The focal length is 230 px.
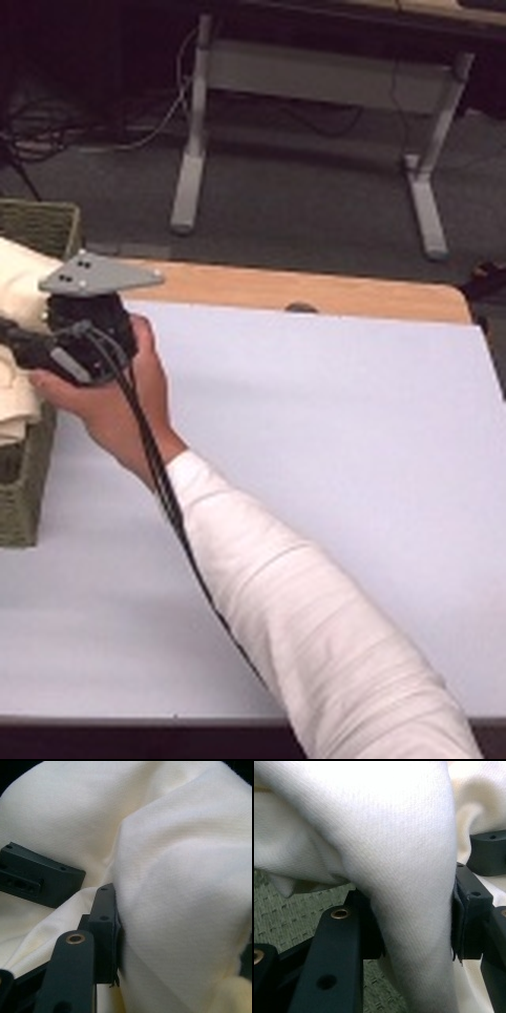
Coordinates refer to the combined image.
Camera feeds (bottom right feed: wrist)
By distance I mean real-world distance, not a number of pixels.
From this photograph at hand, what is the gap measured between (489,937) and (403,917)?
0.098 feet

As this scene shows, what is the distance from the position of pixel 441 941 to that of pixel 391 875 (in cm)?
3.0

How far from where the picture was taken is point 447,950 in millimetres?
80

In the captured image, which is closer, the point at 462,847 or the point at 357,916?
the point at 357,916

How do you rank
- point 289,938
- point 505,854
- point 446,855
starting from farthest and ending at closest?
1. point 289,938
2. point 505,854
3. point 446,855

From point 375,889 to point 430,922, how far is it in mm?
22

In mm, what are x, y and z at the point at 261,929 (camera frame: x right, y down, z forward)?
(-147, 53, 296)

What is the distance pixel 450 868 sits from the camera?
0.250 feet

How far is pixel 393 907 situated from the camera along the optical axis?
70mm

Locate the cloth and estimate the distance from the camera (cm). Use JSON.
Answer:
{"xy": [406, 892], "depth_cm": 6.8}

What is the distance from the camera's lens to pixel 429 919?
7.3 cm

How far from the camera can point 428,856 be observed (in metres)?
0.069

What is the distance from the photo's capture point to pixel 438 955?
0.253 feet

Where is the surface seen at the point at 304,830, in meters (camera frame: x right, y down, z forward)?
(-0.024, -0.018, 0.075)

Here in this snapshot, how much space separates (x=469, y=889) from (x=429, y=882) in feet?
0.058

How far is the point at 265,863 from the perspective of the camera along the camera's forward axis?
0.261 feet

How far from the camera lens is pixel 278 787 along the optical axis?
6.4 cm

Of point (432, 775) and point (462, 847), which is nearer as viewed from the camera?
point (432, 775)
